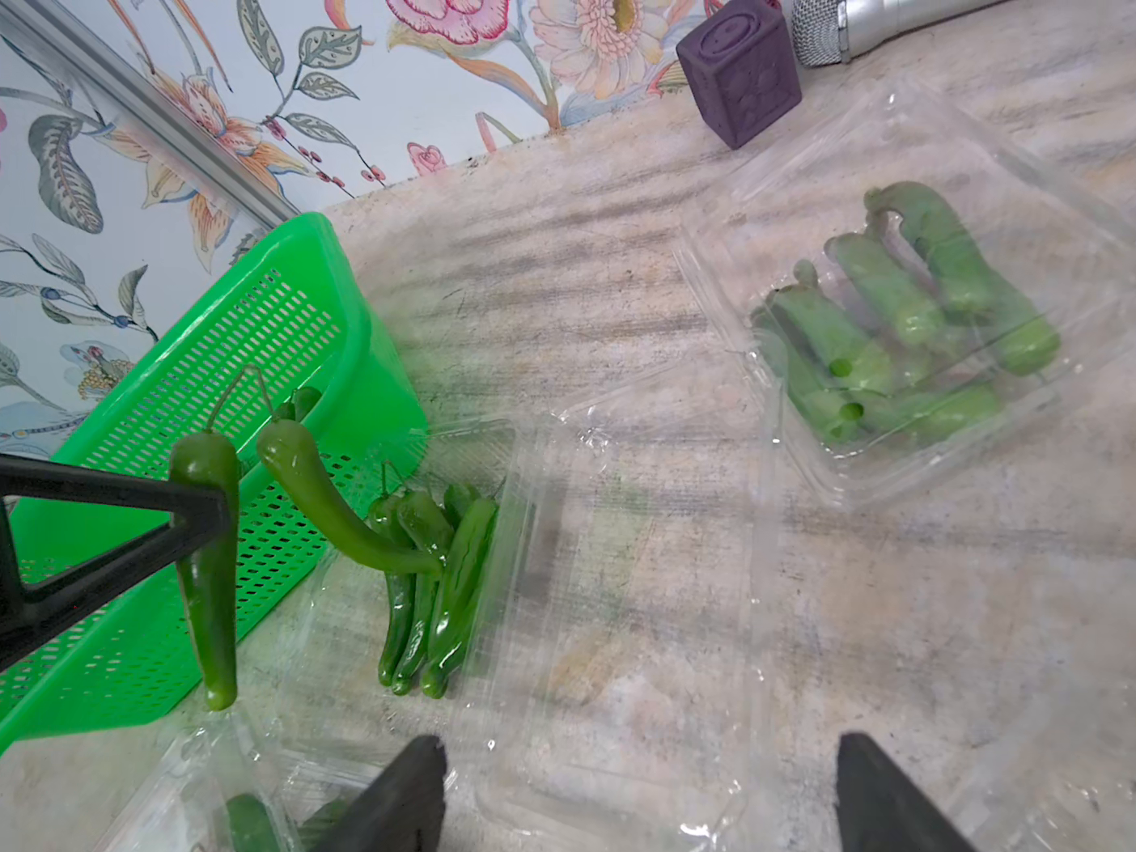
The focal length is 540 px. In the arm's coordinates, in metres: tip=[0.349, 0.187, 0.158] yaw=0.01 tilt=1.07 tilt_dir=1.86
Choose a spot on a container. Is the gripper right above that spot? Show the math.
Container: at (982, 335)
Where the gripper would land: (809, 800)
Offset right in the image ~ 0.100 m
Offset up in the image ~ 0.151 m
Image right, in the arm's axes = (cos(yaw), sin(yaw)) = (cos(0.01), sin(0.01)) = (1.000, 0.010)
Image up, in the arm's axes = (-sin(yaw), cos(yaw)) = (-0.010, 1.000)
Move = offset right * image right + offset up * image up = 0.100 * (1.000, 0.010) + 0.151 * (-0.010, 1.000) = (0.098, 0.152) m
New position = tip + move = (0.349, 0.187) + (0.098, 0.152) = (0.447, 0.339) m
Distance to move = sqrt(0.098**2 + 0.152**2) = 0.181 m
Lined up (within 0.02 m)? 0.181 >= 0.02, so no
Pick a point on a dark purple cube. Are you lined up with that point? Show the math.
Dark purple cube: at (734, 52)
Where the gripper would land: (809, 800)
Offset right in the image ~ 0.024 m (measured in the arm's xy plane; from this camera angle, the point appears left of the landing spot)
Offset up in the image ~ 0.382 m
Image right, in the arm's axes = (cos(yaw), sin(yaw)) = (cos(0.01), sin(0.01)) = (1.000, 0.010)
Image up, in the arm's axes = (-sin(yaw), cos(yaw)) = (-0.010, 1.000)
Move = offset right * image right + offset up * image up = 0.024 * (1.000, 0.010) + 0.382 * (-0.010, 1.000) = (0.020, 0.382) m
New position = tip + move = (0.349, 0.187) + (0.020, 0.382) = (0.369, 0.569) m
Distance to move = sqrt(0.020**2 + 0.382**2) = 0.383 m
Lined up (within 0.02 m)? 0.383 >= 0.02, so no
